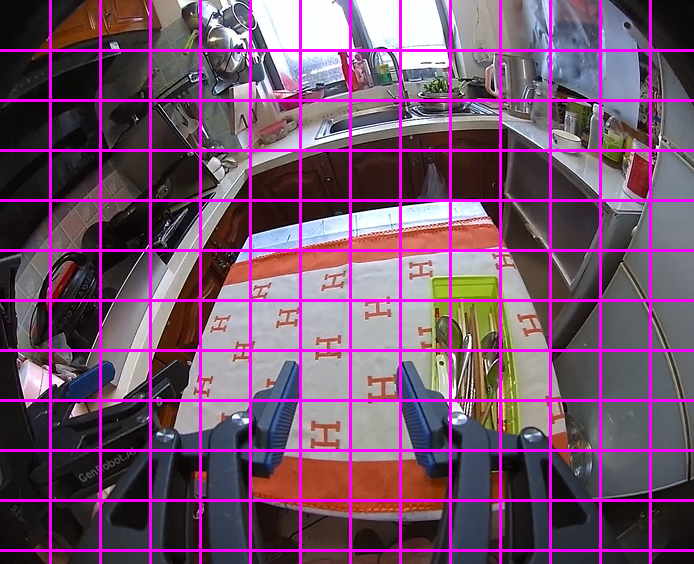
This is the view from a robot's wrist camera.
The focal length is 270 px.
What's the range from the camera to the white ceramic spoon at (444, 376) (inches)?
I'd say 13.9in.

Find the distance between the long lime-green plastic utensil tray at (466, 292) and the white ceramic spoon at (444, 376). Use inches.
The distance is about 6.1in.

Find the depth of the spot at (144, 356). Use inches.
16.9in or so.

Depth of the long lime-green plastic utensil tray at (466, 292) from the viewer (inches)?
Approximately 16.7in.

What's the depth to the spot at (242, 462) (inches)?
2.5in from the camera.

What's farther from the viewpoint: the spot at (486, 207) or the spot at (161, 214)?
The spot at (486, 207) lies farther out.

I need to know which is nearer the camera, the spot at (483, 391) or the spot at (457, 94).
That would be the spot at (483, 391).

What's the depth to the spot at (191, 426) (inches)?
15.6in from the camera.

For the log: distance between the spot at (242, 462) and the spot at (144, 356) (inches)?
The distance is about 21.5in.

